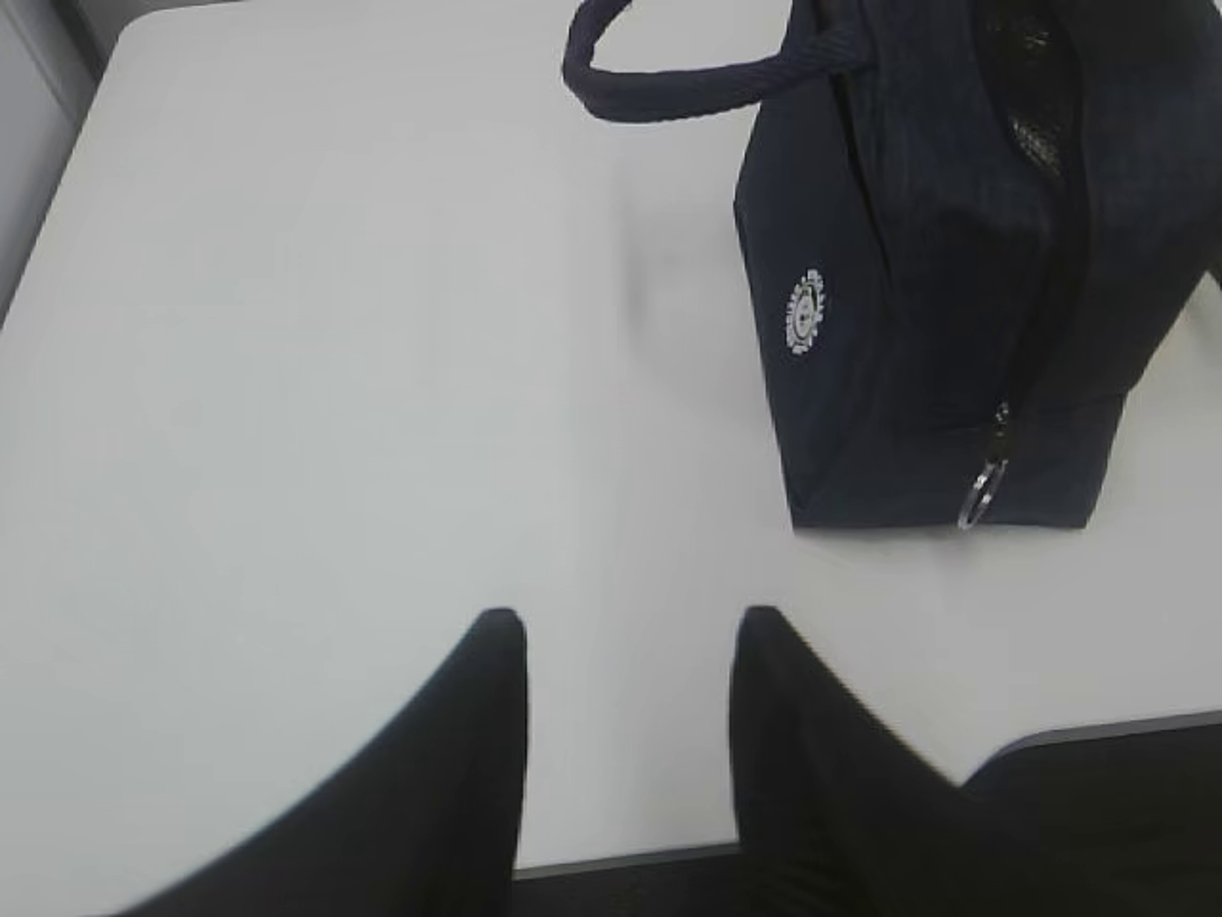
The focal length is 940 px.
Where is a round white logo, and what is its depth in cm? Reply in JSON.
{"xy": [804, 316], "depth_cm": 38.8}
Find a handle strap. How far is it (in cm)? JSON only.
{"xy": [673, 94], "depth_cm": 32.1}
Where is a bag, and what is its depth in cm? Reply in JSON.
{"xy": [978, 201], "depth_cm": 27.6}
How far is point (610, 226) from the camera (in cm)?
53.1
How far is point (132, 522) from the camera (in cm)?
43.7
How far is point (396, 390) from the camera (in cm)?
47.2
